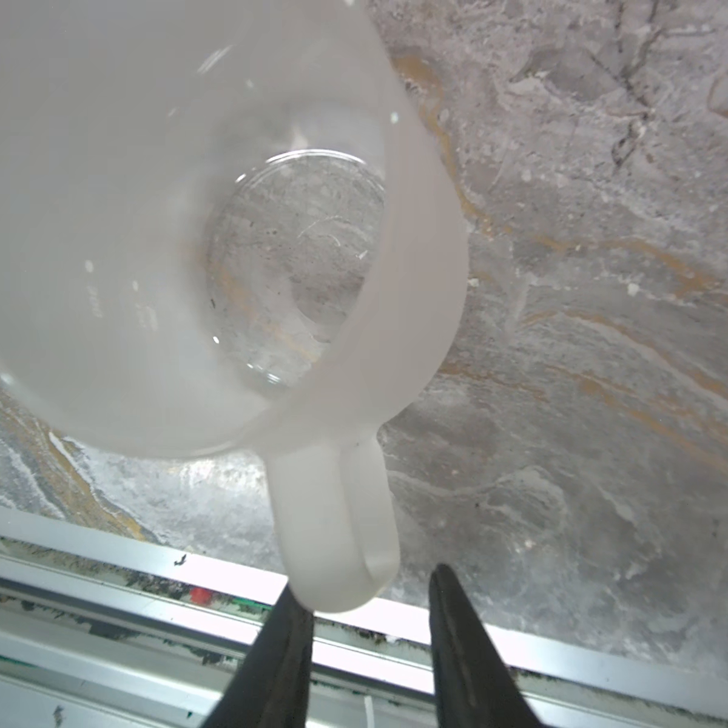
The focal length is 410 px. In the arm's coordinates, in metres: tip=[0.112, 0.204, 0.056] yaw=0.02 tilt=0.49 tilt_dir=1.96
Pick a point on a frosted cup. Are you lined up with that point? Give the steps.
Frosted cup: at (198, 236)
Spot straight below the gripper: (392, 509)
Error right in the picture ≈ -0.069 m
Error up in the picture ≈ 0.090 m
Picture right, in the arm's axes = (cos(yaw), sin(yaw)) = (cos(0.02), sin(0.02)) = (1.000, 0.020)
Picture up, in the arm's axes = (-sin(yaw), cos(yaw)) = (-0.020, 1.000)
Move = error right × picture right + error up × picture up = -0.069 × (1.000, 0.020) + 0.090 × (-0.020, 1.000) = (-0.071, 0.089) m
Goal = tip + move = (0.112, 0.204) + (-0.071, 0.089) = (0.041, 0.293) m
Length of the move = √((-0.071)² + 0.089²) = 0.114 m
Lined up (within 0.02 m)? 0.114 ≥ 0.02, so no
